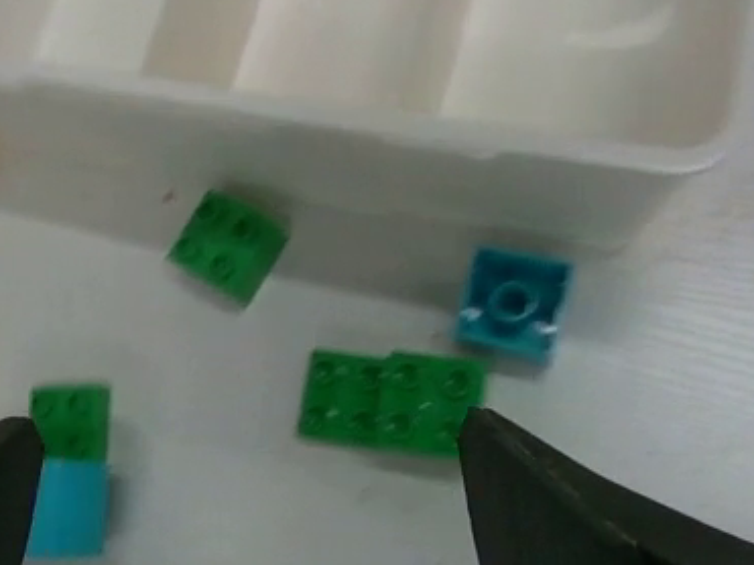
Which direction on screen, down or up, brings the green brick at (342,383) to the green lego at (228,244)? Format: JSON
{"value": "up"}
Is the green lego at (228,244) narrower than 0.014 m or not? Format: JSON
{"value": false}
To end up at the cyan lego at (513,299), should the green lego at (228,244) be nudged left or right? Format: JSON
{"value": "right"}
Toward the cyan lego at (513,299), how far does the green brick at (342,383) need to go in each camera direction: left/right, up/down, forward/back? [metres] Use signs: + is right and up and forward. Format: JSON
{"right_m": 0.05, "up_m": 0.03, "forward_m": -0.02}
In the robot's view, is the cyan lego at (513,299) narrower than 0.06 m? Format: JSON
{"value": true}
